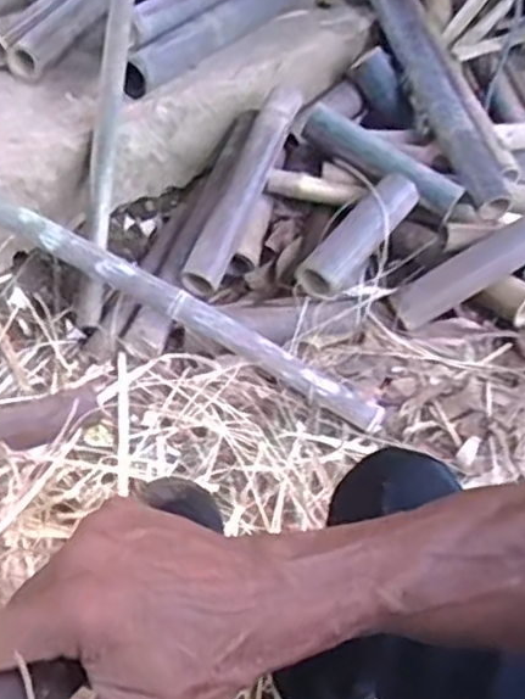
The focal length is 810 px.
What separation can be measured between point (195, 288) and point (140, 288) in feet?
0.418

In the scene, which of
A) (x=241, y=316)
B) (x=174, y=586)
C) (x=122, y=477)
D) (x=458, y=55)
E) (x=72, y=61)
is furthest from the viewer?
(x=458, y=55)

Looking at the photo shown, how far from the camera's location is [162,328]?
141.8 cm

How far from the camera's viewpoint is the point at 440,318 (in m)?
1.559

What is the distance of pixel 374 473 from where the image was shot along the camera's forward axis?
684 mm

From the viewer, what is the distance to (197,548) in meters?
0.347

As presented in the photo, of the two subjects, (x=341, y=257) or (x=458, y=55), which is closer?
(x=341, y=257)

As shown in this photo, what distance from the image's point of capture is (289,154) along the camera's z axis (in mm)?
1756

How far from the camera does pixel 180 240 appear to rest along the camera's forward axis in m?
1.504

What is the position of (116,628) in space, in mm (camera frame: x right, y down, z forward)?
(-56, 107, 303)

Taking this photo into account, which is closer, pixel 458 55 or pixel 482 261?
pixel 482 261

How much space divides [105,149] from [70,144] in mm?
71

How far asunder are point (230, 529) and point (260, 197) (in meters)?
0.718

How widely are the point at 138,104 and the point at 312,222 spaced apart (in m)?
0.408

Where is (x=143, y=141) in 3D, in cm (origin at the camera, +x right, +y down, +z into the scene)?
(-23.0, -39.6, 158.1)

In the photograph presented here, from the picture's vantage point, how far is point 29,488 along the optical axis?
47.36 inches

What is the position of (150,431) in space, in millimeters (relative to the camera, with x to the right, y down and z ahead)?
(-184, 135, 1320)

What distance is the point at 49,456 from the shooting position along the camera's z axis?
1243mm

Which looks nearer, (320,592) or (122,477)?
(320,592)

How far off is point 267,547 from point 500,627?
5.04 inches

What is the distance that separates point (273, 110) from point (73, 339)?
60.4cm

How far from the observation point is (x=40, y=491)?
47.07 inches

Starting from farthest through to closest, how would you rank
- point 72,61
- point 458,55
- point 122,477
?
point 458,55 > point 72,61 > point 122,477
